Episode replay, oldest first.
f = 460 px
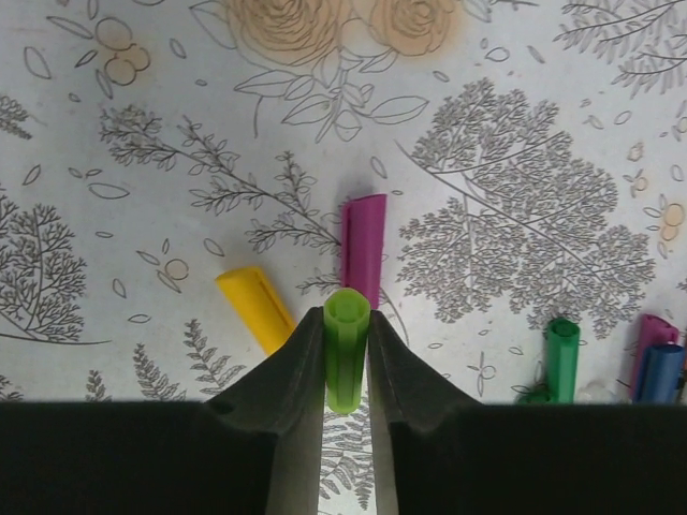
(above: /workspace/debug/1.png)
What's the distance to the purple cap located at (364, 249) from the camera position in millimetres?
156
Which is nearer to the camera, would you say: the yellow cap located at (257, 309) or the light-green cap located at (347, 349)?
light-green cap
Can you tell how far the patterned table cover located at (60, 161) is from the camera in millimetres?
139
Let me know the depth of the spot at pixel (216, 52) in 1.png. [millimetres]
140
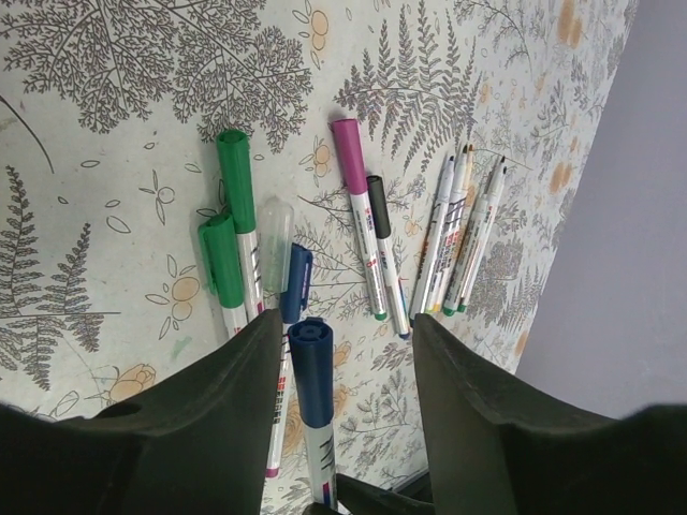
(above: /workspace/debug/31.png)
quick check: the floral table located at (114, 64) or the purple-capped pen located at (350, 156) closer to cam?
floral table
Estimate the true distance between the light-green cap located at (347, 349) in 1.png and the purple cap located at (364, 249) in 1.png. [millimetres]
41
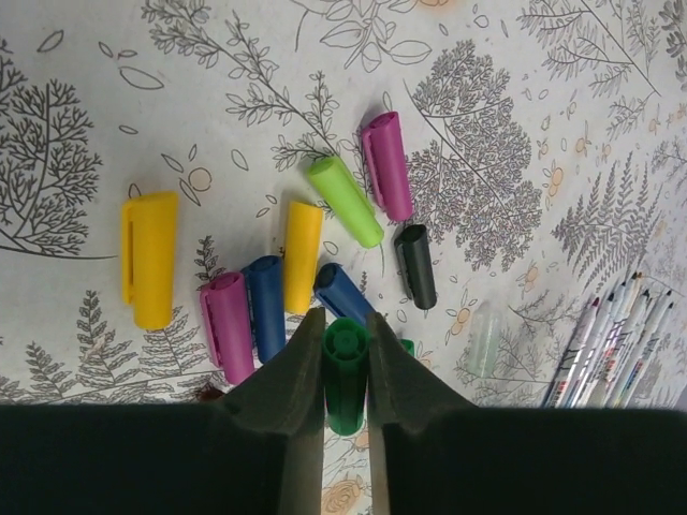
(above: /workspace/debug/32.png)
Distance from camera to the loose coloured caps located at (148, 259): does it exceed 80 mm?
Yes
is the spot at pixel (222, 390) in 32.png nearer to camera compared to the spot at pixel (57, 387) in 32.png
No
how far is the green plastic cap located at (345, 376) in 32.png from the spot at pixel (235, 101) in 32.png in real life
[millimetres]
88
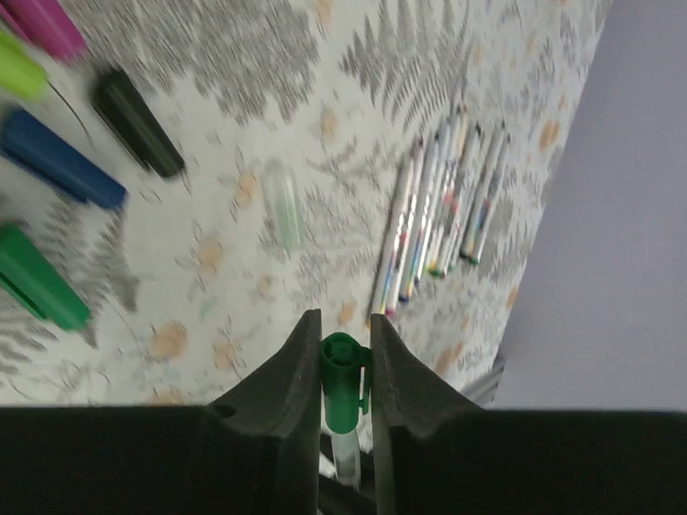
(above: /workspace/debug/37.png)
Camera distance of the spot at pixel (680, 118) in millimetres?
609
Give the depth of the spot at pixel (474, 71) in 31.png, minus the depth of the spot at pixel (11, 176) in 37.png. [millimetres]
186
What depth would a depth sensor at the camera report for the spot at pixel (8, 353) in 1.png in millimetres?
151
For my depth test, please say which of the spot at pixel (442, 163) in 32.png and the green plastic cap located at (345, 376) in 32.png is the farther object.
spot at pixel (442, 163) in 32.png
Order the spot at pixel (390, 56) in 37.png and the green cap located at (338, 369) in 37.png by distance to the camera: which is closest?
green cap located at (338, 369) in 37.png
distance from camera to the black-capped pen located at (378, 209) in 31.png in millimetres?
268
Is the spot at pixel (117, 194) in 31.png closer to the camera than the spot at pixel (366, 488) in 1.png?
Yes
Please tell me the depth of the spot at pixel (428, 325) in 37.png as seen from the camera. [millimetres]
449
